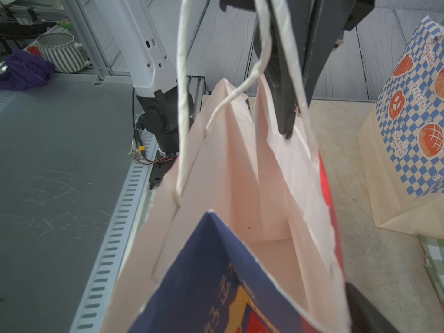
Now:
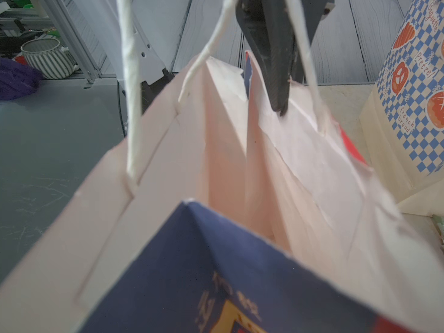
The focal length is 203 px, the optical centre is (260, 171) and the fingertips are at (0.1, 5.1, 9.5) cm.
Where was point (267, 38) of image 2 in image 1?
[279, 68]
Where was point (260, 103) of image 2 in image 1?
[269, 122]
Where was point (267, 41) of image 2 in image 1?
[278, 70]
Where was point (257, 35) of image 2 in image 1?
[270, 65]
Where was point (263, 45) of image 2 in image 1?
[275, 74]
